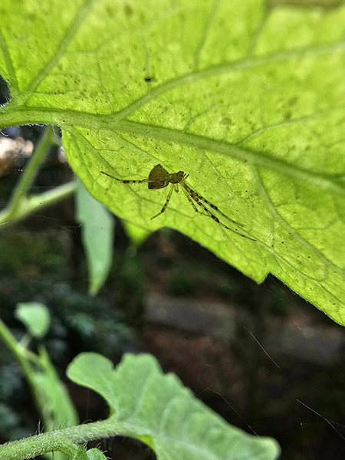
> Tell me the distance between the camera and the green plant stem at 31,168.
A. 17.4 cm B. 27.4 cm C. 11.1 cm
C
> What's the range from the camera to the spider at 177,179?
A. 7.7 cm B. 1.8 cm C. 3.8 cm D. 15.9 cm
A
> The spot at pixel 249,133 is how far from the camera?
A. 6.1 cm B. 8.7 cm
A
> From where this photo was taken, how far away is the spot at pixel 270,46?
A. 8.7 cm B. 13.8 cm C. 5.5 cm
C
> What's the camera's distance to the spot at pixel 142,205?
A. 8.0 cm B. 5.4 cm C. 3.7 cm D. 2.6 cm
A
> How far does the camera sit from the spot at pixel 91,109?
A. 6.6 cm B. 4.7 cm
A
> Estimate, in the real 3D scene, the distance from the green plant stem at 31,168 to the spider at 177,179.
A. 8.4 cm B. 4.2 cm C. 2.1 cm
B
